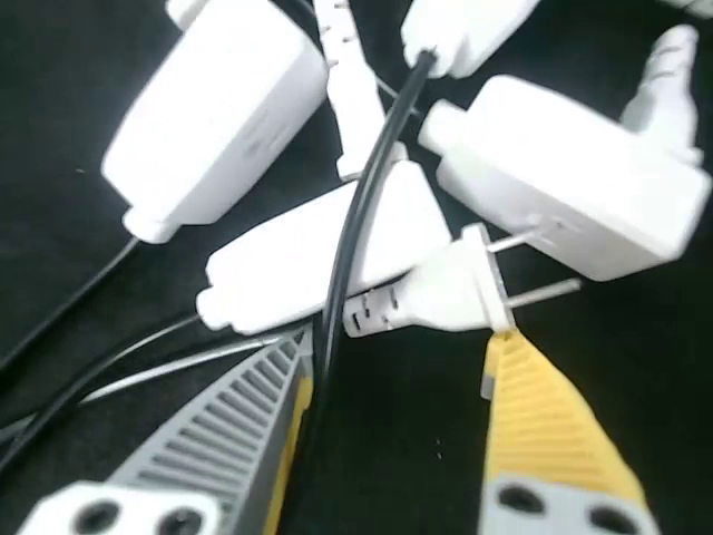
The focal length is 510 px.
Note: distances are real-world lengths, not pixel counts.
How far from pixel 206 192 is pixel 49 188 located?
0.052 meters

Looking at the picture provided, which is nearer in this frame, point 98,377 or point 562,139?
point 562,139

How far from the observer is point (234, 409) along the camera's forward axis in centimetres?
9.7

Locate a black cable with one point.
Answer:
(357,224)

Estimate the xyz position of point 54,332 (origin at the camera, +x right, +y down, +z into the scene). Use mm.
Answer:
(-79, 19, 138)

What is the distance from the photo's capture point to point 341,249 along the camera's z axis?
0.105m

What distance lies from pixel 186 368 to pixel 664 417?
0.432ft

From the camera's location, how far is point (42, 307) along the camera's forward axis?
13.7 centimetres

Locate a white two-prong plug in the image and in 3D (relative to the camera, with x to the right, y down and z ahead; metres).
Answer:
(429, 301), at (0.020, 0.009, 0.117)

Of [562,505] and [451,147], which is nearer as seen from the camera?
[562,505]

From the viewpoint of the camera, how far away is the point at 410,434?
0.460ft

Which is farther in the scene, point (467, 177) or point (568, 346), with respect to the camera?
point (568, 346)

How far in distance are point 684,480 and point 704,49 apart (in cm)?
11.6

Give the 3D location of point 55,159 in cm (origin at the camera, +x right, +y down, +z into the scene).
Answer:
(-7.6, -2.7, 13.3)

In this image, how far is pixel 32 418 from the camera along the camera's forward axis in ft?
0.461

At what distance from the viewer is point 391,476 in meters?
0.141

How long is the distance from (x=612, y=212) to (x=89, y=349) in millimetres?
133

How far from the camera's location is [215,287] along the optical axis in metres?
0.114

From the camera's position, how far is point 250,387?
104mm
